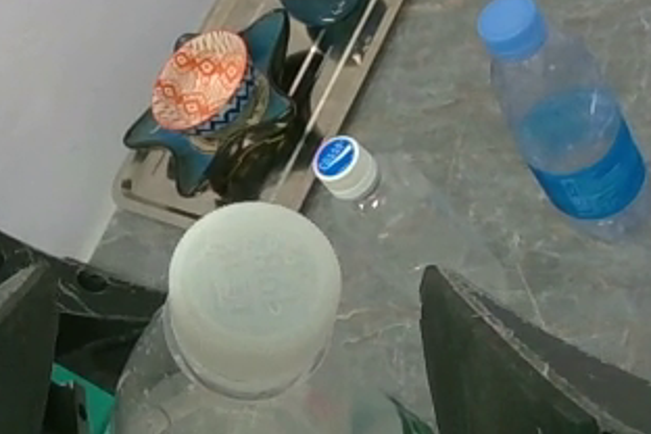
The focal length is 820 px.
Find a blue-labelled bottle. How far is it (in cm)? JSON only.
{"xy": [560, 107], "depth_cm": 45.7}
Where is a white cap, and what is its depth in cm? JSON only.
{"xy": [255, 274], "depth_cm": 15.6}
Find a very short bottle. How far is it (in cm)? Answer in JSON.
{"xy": [240, 420], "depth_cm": 18.8}
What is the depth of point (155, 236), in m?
0.83
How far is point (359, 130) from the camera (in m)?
0.75
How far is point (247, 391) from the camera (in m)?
0.16
